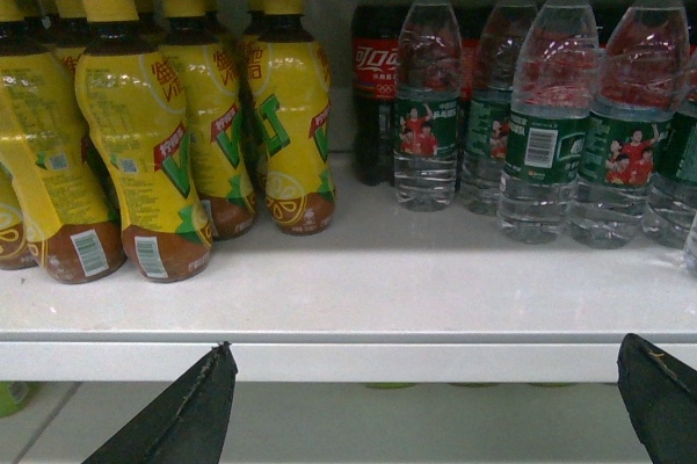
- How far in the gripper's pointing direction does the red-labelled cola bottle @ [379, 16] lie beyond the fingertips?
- 43.6 centimetres
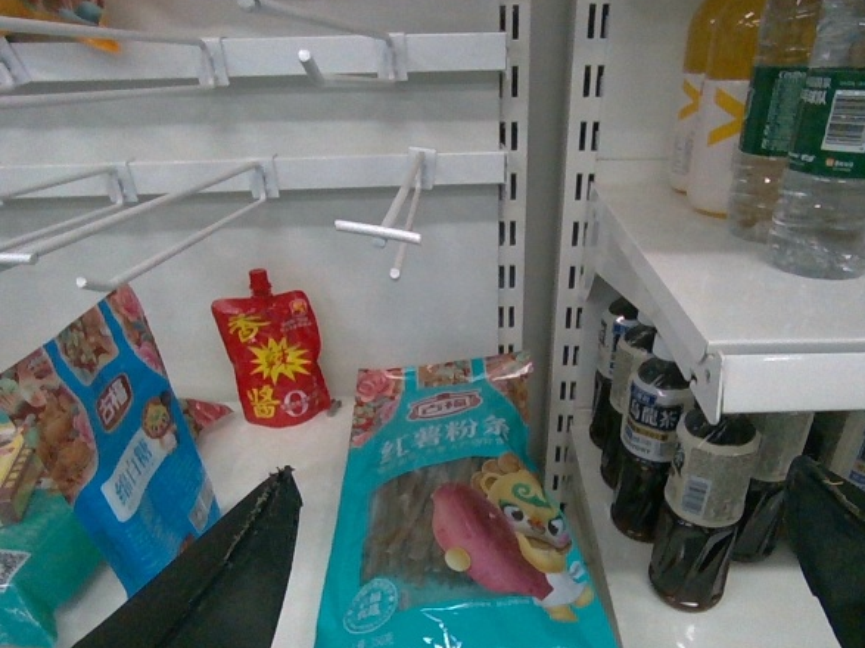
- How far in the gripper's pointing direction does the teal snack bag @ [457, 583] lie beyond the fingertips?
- 20.0 centimetres
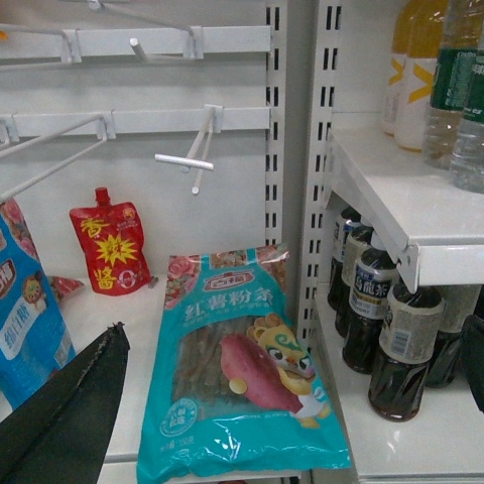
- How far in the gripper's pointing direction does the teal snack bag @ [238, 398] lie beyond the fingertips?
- 20.5 centimetres
